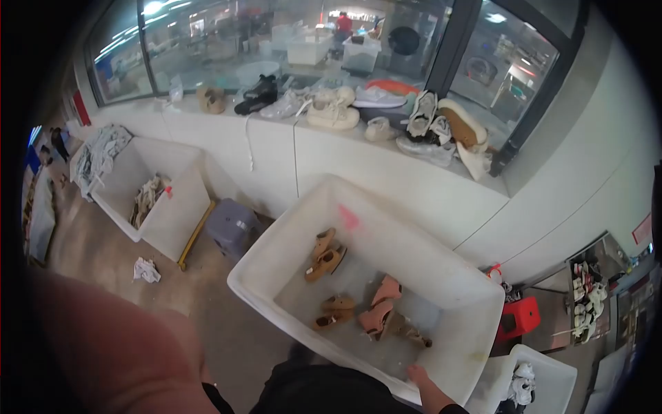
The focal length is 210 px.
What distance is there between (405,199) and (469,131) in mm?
466

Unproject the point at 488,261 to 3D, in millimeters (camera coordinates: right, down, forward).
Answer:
(1253, 421, 1545)

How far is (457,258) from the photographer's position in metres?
1.028

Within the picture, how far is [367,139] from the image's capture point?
929mm

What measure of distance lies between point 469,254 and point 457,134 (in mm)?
1100

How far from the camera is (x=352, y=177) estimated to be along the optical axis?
1.095 m

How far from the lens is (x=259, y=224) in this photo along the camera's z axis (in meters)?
1.554

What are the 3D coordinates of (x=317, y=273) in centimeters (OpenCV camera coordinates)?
(-20.7, 41.6, 142.3)

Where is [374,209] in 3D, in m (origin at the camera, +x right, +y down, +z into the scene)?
(0.150, -0.026, 1.146)

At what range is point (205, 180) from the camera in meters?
1.556

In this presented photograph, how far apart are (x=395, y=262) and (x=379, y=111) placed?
847mm

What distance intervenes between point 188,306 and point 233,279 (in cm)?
115.4

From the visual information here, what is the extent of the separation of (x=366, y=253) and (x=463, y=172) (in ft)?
2.456

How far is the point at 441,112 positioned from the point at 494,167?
42.8cm

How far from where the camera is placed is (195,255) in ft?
5.189

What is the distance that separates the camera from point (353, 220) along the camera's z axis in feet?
4.160

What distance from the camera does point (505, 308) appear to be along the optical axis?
1281mm

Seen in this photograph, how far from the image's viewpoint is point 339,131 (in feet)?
3.095
